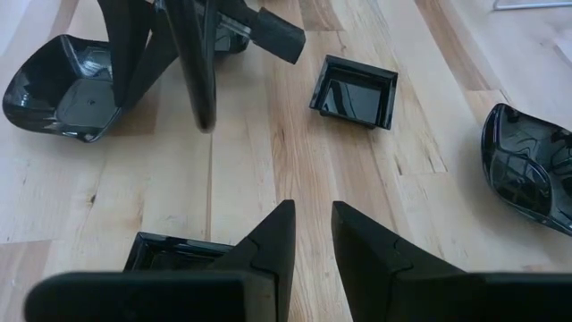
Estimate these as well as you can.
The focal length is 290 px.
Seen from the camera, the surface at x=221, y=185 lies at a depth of 20.3 centimeters.
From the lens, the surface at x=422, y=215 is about 20.1 centimeters away.
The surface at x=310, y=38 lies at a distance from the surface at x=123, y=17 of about 16.8 centimeters.
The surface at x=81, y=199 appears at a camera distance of 19.2 centimeters.
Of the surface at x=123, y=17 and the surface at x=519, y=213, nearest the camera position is the surface at x=123, y=17.
